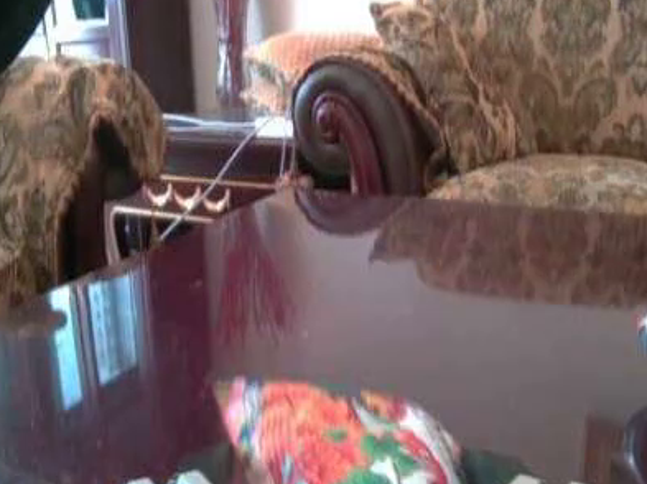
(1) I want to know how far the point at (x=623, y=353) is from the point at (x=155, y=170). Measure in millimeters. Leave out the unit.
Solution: 986
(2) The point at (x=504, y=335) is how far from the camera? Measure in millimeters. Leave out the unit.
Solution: 389
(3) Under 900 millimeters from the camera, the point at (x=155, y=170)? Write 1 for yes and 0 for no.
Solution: 0
